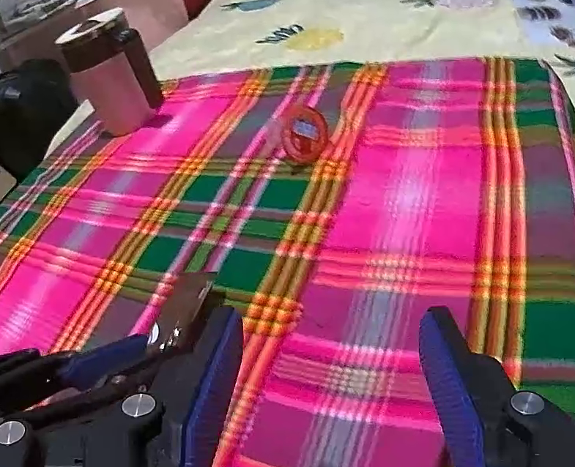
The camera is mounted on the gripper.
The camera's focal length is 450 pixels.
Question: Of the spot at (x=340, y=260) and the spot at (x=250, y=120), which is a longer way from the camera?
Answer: spot at (x=250, y=120)

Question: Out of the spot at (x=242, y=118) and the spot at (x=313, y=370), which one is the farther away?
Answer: spot at (x=242, y=118)

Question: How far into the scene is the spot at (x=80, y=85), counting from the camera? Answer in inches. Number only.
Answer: 18

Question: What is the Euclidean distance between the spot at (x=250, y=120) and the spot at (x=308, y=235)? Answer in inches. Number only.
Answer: 7

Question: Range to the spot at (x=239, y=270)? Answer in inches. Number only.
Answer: 12

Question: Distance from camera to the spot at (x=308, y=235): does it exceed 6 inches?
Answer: Yes.

